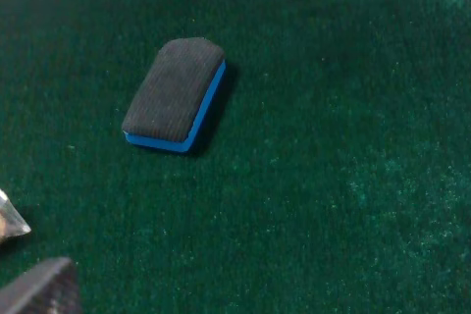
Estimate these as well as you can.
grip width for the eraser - 5.8 centimeters.
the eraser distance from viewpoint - 48.4 centimeters.
